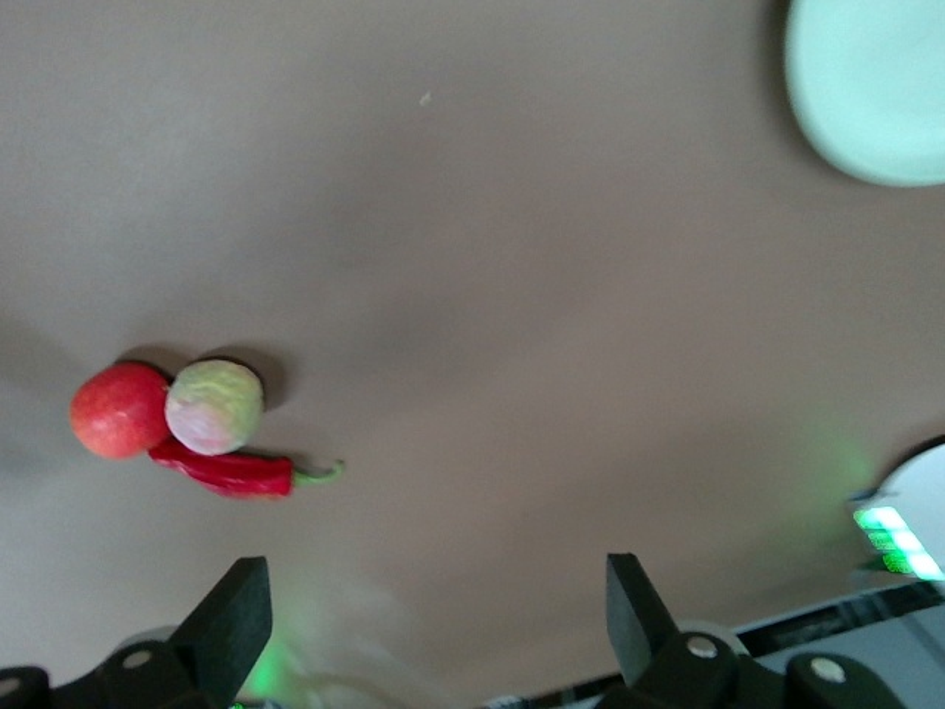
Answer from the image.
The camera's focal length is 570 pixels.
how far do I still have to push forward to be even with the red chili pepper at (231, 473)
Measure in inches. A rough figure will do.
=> Close to 15 inches.
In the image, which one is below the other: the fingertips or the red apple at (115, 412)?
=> In the image, the fingertips are below the red apple at (115, 412).
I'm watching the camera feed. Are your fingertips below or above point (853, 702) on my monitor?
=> In the camera image, the fingertips are above point (853, 702).
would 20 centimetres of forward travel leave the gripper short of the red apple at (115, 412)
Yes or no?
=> Yes
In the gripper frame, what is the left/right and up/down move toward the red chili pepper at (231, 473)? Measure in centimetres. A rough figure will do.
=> The gripper should go 22 centimetres left and 9 centimetres down.
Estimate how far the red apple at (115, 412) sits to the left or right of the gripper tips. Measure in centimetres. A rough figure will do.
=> 27 centimetres left.
